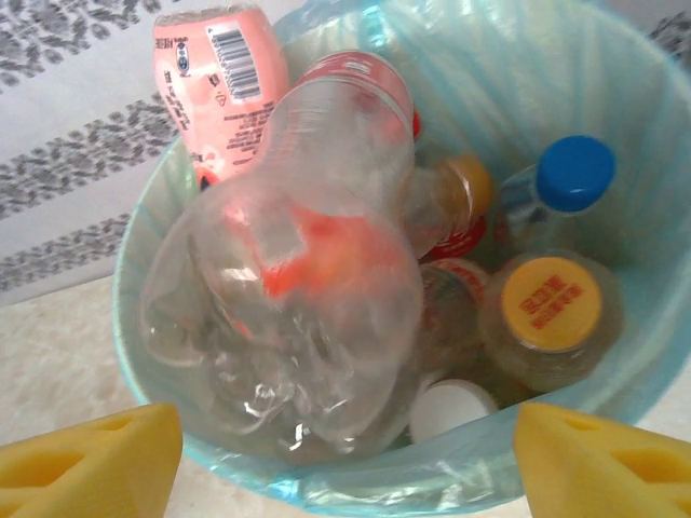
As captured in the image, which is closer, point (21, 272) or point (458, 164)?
point (458, 164)

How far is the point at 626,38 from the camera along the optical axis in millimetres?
171

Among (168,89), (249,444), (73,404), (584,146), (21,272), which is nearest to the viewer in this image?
(249,444)

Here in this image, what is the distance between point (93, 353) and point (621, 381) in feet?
2.29

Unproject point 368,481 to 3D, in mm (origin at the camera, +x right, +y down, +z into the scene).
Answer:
(7, 67, 129)

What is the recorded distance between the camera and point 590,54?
7.59 inches

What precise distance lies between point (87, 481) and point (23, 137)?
565mm

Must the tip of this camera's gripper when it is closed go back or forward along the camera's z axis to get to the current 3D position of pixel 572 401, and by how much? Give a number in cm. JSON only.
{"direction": "forward", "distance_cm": 3.4}

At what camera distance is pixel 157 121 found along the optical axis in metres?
0.48

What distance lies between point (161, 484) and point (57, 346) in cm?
73.3

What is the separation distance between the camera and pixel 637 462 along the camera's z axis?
0.07m

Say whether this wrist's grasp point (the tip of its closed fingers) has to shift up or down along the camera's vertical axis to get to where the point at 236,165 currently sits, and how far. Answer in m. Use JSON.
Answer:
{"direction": "up", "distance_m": 0.091}

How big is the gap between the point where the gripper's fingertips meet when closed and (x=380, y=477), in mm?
47

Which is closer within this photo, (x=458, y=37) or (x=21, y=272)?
(x=458, y=37)

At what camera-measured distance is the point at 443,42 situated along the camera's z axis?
251mm

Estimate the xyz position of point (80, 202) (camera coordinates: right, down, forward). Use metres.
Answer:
(-0.363, -0.084, 0.576)

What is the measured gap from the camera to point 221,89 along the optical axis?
0.22 m

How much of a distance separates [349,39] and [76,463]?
26.4cm

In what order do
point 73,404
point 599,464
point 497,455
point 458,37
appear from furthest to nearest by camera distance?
point 73,404 → point 458,37 → point 497,455 → point 599,464

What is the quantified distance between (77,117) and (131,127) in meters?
0.06

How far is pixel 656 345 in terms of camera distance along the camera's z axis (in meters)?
0.13

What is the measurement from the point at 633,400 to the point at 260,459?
0.395 feet

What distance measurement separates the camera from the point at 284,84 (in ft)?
0.78

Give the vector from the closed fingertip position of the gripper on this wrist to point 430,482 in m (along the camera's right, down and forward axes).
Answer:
(0.024, 0.029, 0.030)

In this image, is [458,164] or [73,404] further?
[73,404]

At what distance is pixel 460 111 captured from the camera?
0.27m

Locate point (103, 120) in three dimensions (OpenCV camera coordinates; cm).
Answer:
(-27.1, -16.0, 47.1)
